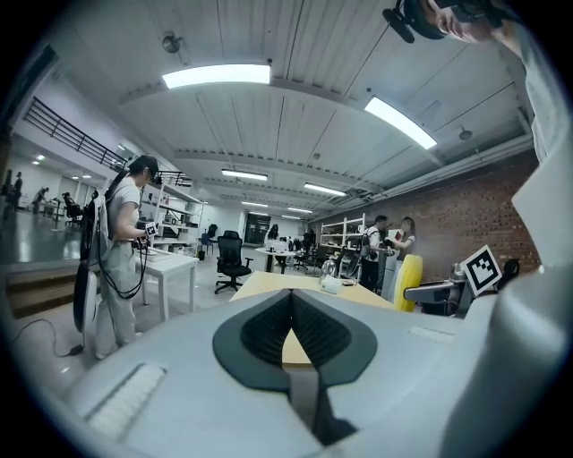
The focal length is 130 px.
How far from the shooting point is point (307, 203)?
5.355 metres

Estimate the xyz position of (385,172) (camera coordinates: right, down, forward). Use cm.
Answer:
(234.0, -126.1, 269.6)

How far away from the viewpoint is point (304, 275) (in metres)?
3.977

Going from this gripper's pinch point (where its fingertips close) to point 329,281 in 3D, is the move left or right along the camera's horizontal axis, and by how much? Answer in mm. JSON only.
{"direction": "right", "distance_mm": 310}

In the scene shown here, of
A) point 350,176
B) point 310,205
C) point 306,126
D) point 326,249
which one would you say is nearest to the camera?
point 306,126

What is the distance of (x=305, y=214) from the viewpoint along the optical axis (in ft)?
18.294

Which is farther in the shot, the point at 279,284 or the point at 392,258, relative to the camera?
the point at 392,258

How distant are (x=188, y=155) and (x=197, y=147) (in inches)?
15.21

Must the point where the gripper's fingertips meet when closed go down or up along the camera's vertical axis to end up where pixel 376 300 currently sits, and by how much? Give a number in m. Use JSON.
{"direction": "down", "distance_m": 0.479}

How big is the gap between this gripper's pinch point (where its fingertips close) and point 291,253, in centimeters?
311.7

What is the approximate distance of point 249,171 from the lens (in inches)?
145.25

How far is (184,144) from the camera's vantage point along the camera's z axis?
7.908ft

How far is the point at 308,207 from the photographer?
5.430 metres

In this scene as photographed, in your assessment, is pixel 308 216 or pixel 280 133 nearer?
pixel 280 133

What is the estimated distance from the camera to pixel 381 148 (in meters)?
1.985

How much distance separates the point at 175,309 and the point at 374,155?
13.660 feet

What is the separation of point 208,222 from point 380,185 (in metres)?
6.311

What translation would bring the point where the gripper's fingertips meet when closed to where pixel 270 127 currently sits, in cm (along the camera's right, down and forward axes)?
(-29.3, -170.9, 188.0)

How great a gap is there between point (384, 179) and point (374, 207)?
3.497 feet

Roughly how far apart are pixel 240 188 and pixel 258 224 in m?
1.619

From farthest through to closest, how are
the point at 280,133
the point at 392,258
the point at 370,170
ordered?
the point at 370,170
the point at 392,258
the point at 280,133

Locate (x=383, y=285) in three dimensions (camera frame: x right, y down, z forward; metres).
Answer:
(2.089, 1.335, 2.425)

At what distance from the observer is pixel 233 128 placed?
2.025m

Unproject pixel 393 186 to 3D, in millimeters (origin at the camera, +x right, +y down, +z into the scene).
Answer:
(3051, -1105, 3229)

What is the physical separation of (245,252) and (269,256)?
2564mm

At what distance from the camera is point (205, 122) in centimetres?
181.2

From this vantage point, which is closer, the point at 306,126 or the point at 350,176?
the point at 306,126
